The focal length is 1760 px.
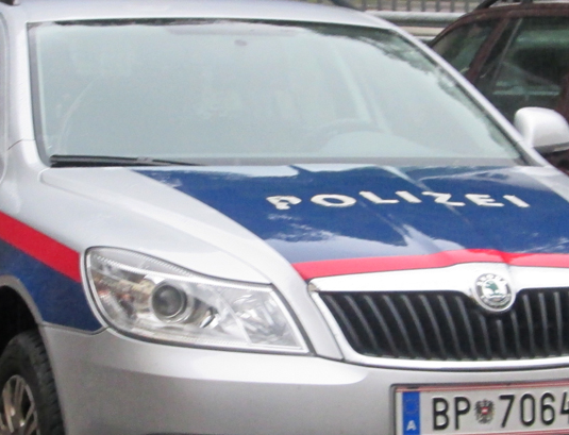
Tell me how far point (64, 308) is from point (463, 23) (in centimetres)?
452

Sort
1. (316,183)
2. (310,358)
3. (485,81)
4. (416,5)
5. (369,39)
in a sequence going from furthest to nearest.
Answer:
(416,5)
(485,81)
(369,39)
(316,183)
(310,358)

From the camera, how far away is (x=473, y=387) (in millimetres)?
4181

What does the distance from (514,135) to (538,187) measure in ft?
2.06

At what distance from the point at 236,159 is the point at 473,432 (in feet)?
4.36

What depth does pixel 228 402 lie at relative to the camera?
4.10m

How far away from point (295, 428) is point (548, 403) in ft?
2.09

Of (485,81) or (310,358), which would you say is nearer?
(310,358)

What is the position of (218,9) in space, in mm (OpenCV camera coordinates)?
(-220, -695, 5878)

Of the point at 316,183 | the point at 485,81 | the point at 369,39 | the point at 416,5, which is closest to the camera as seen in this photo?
the point at 316,183

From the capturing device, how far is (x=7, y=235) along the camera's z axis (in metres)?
4.81

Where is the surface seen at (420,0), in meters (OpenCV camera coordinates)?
(1.19, -1.90, 15.43)

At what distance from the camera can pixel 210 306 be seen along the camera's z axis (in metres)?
4.20

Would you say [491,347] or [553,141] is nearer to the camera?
[491,347]

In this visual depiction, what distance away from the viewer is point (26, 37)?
5.46 metres

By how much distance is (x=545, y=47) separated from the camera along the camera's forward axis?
768 cm

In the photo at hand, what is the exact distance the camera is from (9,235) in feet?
15.8

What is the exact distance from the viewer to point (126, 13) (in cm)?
569

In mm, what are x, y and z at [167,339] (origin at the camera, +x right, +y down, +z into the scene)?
(-277, 289, 4164)

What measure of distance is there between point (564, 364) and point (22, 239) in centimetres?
147

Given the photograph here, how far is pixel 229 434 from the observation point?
4112 millimetres

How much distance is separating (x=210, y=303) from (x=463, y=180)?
1148mm

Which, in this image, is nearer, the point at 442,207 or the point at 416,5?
the point at 442,207
